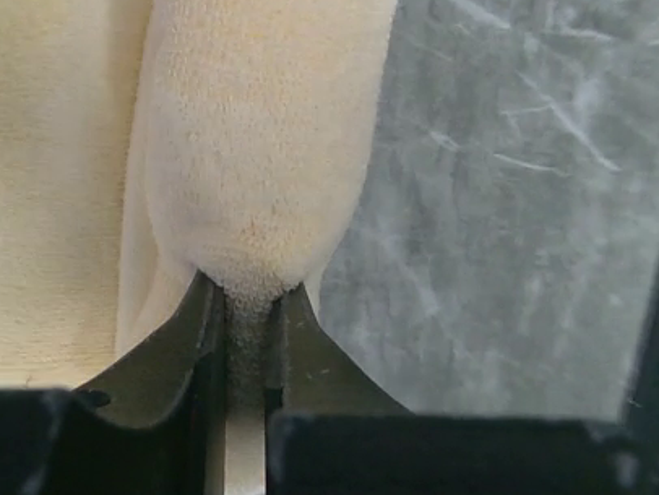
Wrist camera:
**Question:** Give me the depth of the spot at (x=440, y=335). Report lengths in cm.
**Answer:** Close to 21.1 centimeters.

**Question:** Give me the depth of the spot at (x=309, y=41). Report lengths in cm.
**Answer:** Close to 11.6 centimeters.

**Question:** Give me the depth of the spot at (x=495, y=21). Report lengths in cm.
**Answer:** Close to 18.0 centimeters.

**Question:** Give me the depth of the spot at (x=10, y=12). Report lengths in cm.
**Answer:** Close to 12.6 centimeters.

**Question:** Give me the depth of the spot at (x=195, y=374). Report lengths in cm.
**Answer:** Close to 8.7 centimeters.

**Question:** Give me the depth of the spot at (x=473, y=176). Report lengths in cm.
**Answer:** Close to 19.5 centimeters.

